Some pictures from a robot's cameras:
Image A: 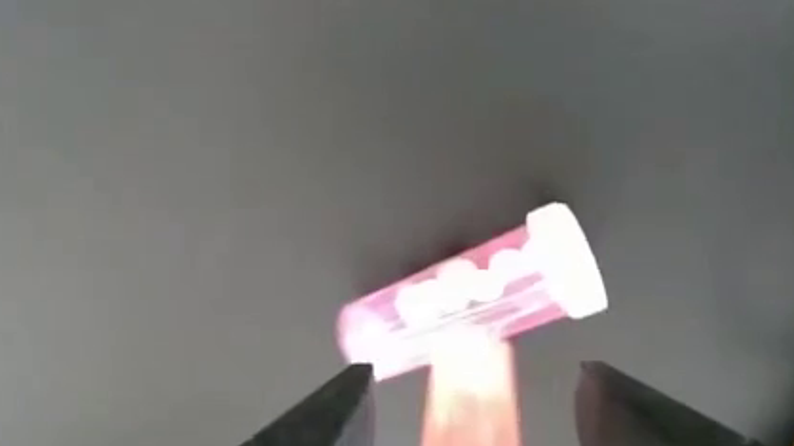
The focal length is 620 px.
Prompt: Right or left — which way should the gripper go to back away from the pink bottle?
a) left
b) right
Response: a

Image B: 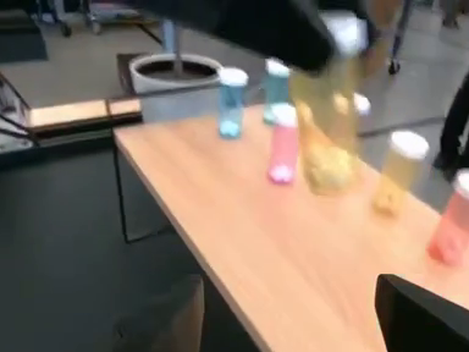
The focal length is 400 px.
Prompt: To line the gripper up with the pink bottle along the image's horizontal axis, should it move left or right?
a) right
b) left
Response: a

